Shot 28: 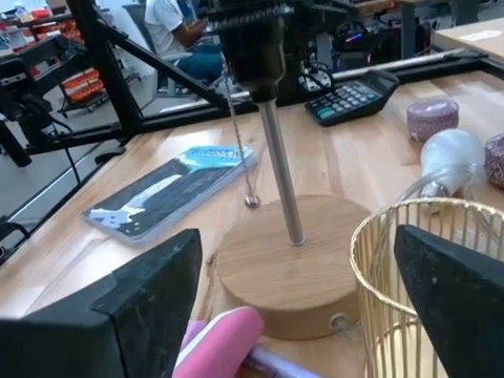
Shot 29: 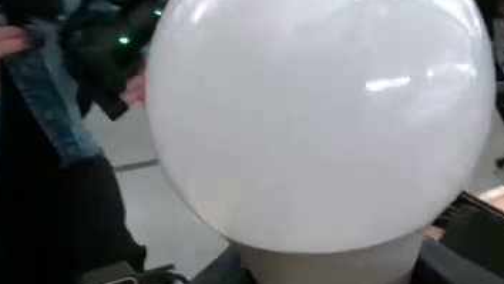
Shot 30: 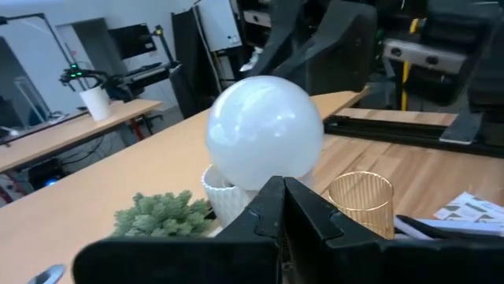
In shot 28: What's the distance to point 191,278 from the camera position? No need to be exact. Roughly 4 inches from the viewpoint.
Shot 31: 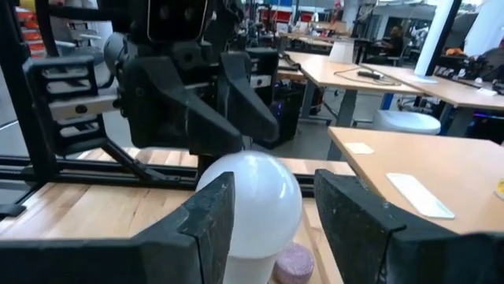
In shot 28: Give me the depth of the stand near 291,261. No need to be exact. The camera is 10 inches from the stand near 291,261.
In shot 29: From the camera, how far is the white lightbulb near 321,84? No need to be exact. Looks like 2 inches.
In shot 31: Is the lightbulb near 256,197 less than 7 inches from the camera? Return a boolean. true
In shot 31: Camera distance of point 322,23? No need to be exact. I'd say 149 inches.
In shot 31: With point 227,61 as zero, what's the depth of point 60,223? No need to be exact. 11 inches behind.
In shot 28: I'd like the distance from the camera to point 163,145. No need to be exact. Point 163,145 sits about 26 inches away.
